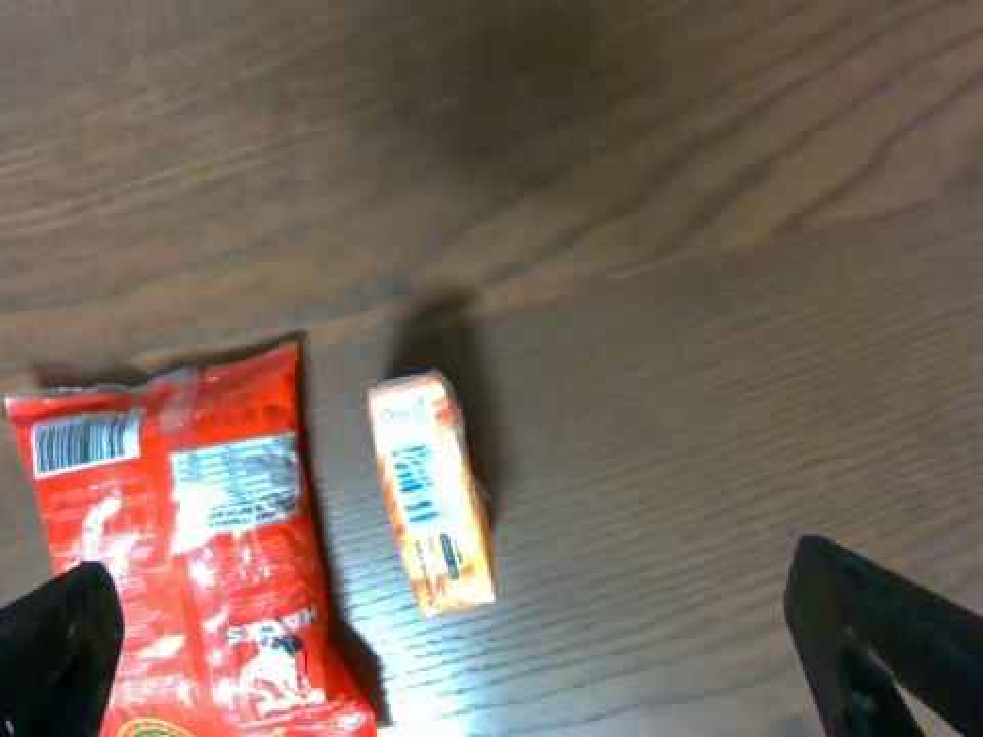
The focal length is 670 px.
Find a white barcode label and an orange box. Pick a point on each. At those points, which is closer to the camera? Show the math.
White barcode label: at (80, 441), depth: about 23.5 cm
Orange box: at (426, 478), depth: about 20.8 cm
Compare the depths: 20.8 < 23.5
Answer: orange box
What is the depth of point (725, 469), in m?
0.26
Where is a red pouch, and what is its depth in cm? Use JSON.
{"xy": [162, 459], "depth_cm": 23.2}
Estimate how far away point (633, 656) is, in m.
0.26
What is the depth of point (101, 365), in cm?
26.4
